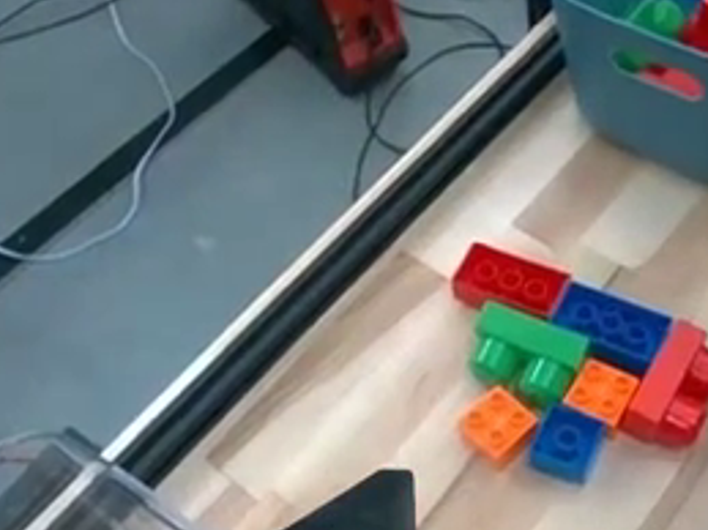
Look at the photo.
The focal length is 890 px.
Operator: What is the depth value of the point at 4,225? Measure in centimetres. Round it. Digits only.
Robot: 186
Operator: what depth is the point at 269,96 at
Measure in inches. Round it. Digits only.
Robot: 76
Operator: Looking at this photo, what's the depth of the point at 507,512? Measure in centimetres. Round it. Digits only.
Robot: 45
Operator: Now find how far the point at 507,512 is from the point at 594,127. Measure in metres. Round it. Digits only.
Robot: 0.27
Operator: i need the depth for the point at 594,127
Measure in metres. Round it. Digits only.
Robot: 0.58
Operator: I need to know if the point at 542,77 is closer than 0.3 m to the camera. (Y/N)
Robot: N.
